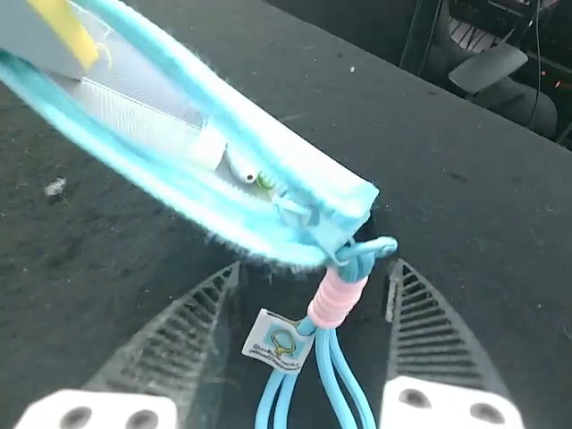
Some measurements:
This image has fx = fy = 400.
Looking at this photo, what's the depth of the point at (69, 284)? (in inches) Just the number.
8.2
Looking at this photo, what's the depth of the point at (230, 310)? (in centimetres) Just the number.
11.4
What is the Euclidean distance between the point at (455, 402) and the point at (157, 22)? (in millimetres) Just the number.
412
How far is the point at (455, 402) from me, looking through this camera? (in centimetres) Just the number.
7.6
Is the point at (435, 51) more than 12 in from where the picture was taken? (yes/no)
Yes.
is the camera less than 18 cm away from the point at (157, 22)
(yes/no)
No.
